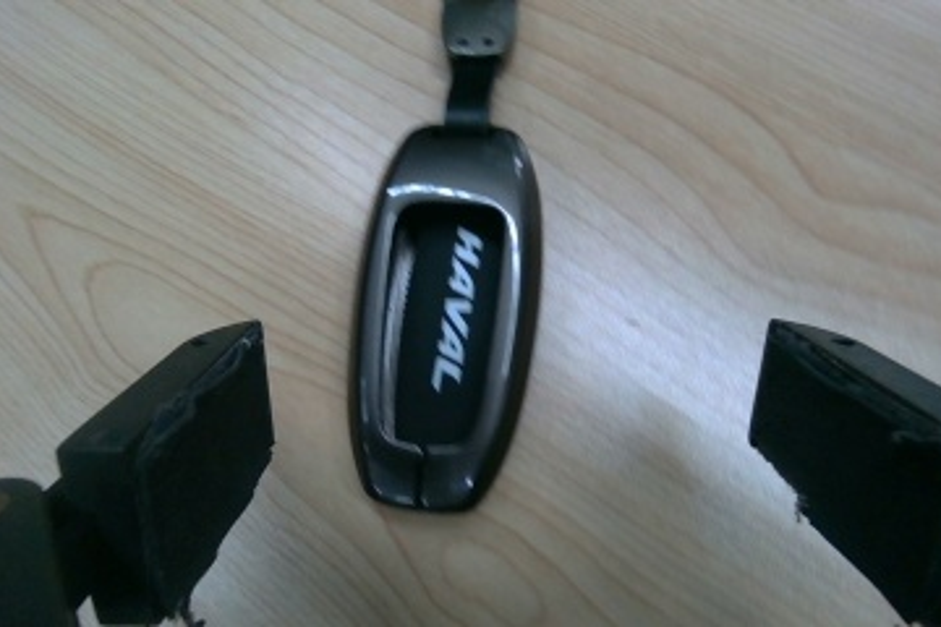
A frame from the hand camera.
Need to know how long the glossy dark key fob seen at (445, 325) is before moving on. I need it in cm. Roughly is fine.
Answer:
About 9 cm
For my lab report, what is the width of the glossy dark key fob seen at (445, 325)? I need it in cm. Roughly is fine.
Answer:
About 4 cm
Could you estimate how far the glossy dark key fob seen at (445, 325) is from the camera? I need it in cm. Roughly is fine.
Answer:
About 13 cm
